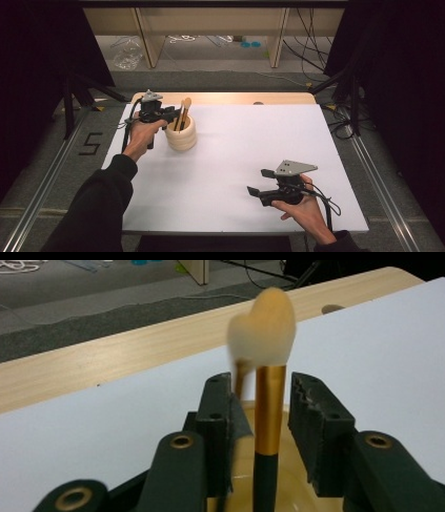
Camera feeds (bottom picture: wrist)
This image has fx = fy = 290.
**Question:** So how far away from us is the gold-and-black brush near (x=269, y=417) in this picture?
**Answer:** Its depth is about 12.4 cm.

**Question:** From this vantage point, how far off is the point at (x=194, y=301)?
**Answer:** The point at (x=194, y=301) sits about 158.7 cm away.

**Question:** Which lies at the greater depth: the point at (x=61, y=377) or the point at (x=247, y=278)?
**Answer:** The point at (x=247, y=278) is further.

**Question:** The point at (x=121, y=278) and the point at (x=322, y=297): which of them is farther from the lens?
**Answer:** The point at (x=121, y=278) is the more distant one.

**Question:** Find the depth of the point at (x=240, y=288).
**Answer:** Depth: 168.4 cm.

